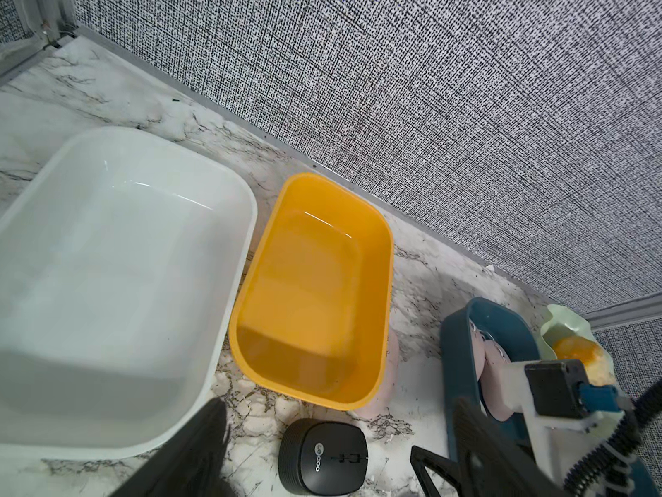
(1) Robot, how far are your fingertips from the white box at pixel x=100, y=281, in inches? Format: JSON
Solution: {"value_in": 10.5}
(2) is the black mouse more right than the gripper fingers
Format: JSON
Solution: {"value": false}
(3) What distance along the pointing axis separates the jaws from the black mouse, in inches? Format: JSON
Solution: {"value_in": 3.4}
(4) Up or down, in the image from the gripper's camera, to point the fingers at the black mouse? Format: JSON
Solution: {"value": "down"}
